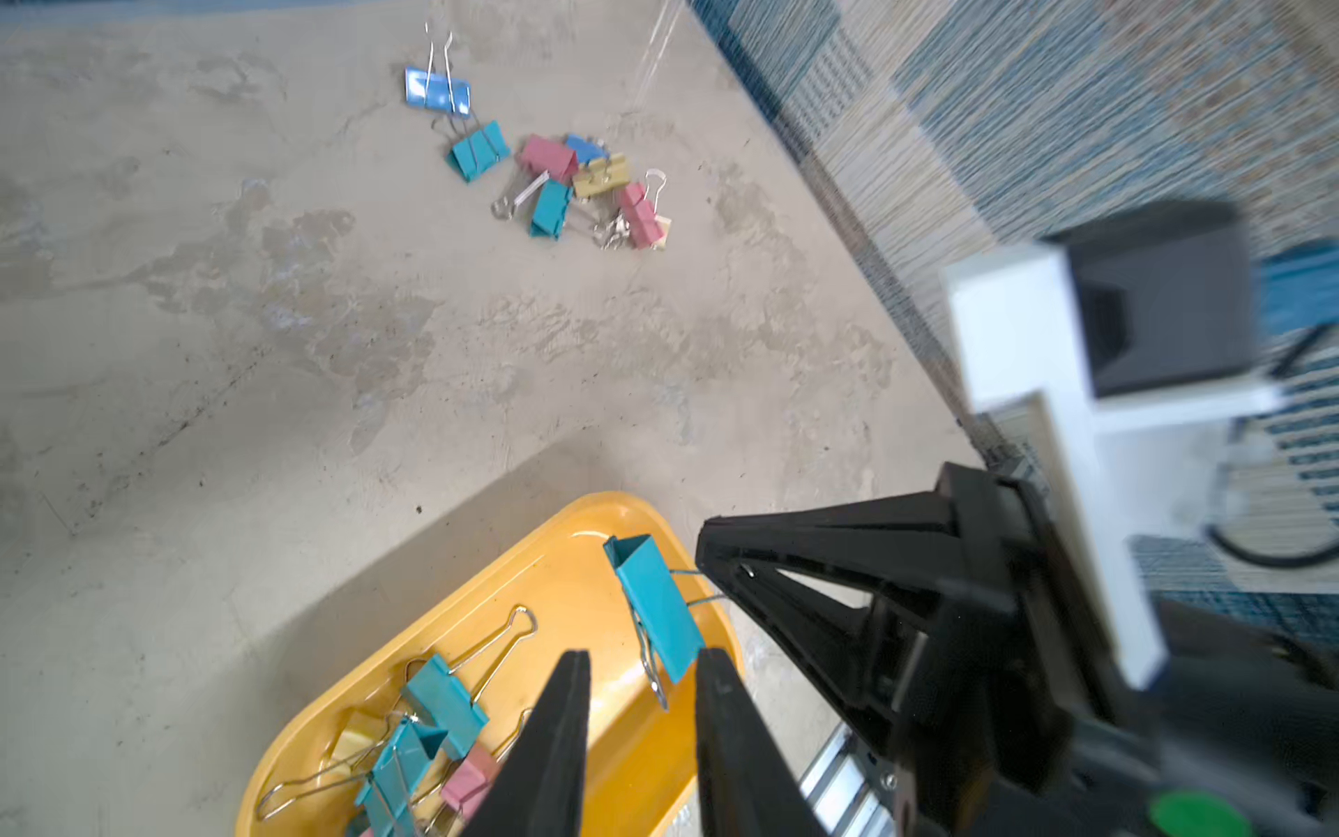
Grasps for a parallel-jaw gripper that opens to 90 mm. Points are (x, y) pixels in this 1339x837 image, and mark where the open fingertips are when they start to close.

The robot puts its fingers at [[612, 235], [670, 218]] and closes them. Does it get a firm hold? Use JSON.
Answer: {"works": true}

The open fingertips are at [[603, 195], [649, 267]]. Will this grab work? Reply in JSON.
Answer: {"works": false, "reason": "blocked"}

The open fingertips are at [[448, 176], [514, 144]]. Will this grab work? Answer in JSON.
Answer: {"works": true}

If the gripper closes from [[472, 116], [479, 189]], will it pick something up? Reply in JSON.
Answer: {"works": false, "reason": "slips"}

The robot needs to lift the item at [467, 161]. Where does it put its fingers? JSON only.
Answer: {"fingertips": [[452, 179], [510, 140]]}

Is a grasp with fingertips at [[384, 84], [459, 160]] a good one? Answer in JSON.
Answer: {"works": false, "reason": "slips"}

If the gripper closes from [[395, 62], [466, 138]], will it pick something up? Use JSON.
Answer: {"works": true}

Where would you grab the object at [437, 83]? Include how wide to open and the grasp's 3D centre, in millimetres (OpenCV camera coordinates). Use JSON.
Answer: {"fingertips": [[378, 91], [485, 92]], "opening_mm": 89, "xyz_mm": [-185, -255, 406]}

